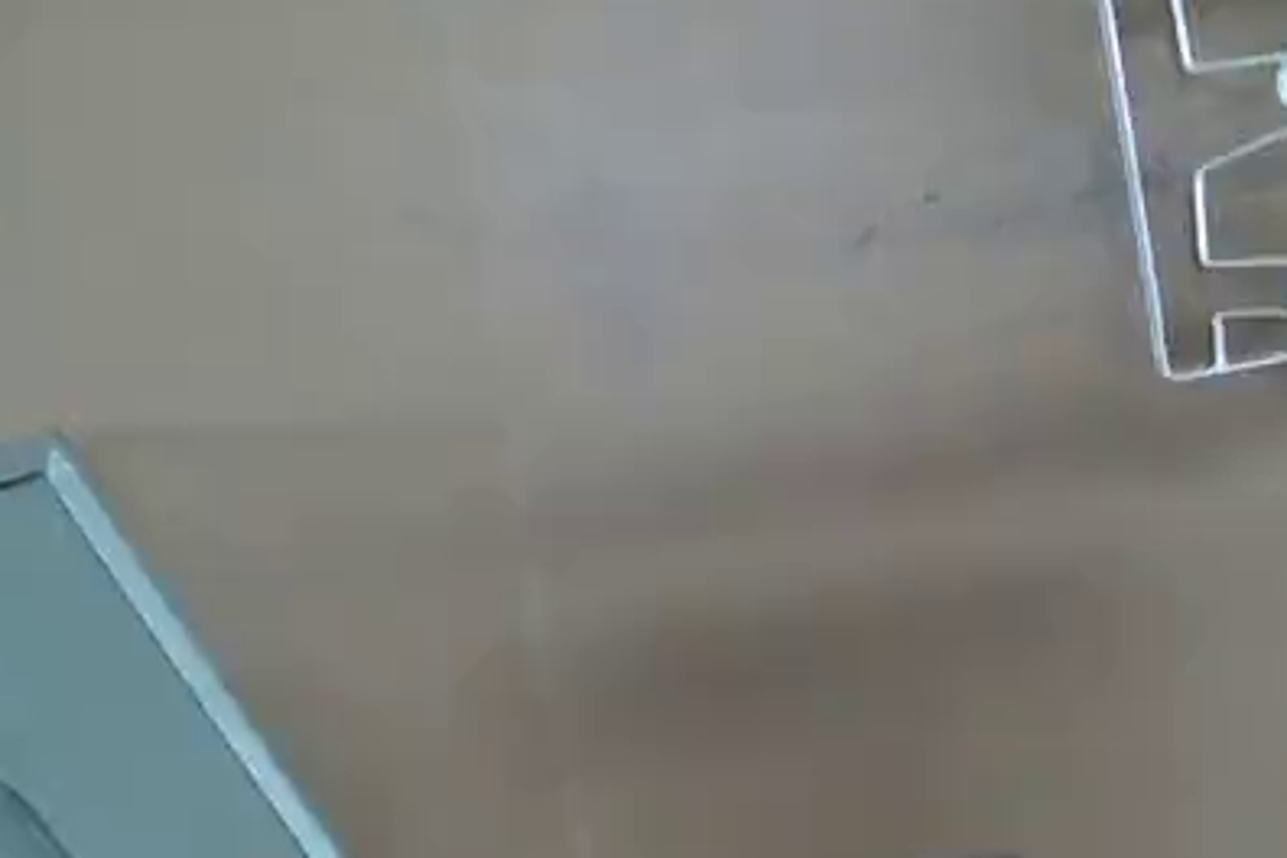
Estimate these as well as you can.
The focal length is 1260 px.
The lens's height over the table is 23.1 in.
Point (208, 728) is 0.9 in above the table.
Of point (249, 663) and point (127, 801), point (249, 663) is lower.
